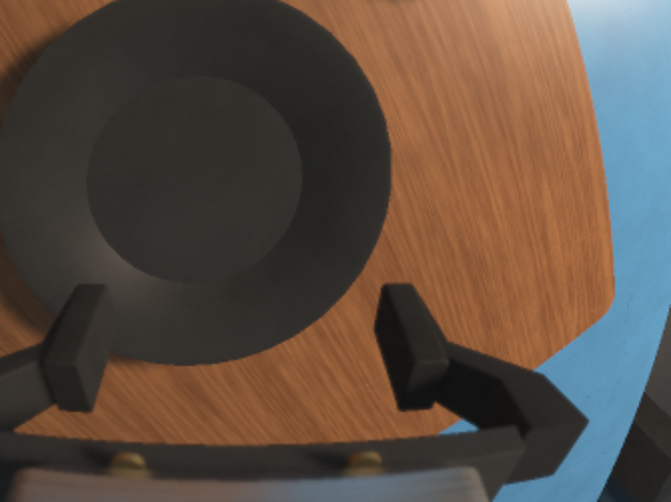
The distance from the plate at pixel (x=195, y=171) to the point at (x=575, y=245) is 234 mm.
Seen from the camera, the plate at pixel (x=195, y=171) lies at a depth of 191 mm.
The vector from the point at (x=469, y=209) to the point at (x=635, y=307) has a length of 213 mm.
